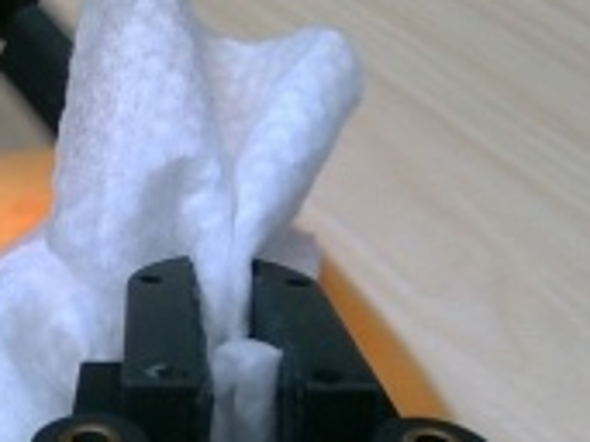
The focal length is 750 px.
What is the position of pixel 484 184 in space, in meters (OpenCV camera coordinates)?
(0.059, -0.011, 0.260)

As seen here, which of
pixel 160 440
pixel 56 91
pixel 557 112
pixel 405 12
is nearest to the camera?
pixel 160 440

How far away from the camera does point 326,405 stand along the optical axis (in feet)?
0.240

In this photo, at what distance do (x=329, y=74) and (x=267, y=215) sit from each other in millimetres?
31

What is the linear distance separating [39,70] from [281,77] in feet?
0.252

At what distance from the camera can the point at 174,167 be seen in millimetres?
100

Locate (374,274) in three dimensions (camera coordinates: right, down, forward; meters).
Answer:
(0.023, 0.016, 0.235)

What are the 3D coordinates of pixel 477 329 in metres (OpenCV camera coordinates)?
(0.050, 0.031, 0.224)

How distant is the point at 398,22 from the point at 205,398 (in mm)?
266

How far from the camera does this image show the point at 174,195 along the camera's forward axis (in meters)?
0.100

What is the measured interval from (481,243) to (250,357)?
17.2 centimetres

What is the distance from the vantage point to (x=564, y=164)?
268 mm

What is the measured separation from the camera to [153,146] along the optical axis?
0.100 metres

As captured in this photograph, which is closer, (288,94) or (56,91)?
(288,94)

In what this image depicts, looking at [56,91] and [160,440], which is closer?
[160,440]

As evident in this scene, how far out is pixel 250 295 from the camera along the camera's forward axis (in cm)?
9.9

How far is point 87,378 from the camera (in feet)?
0.263

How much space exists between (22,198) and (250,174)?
4.1 cm

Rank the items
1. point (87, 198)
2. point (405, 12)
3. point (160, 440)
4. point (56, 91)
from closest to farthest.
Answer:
1. point (160, 440)
2. point (87, 198)
3. point (56, 91)
4. point (405, 12)

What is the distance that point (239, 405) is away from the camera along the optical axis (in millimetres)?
82

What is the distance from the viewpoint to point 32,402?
0.290 feet

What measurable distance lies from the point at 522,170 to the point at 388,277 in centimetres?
6.4
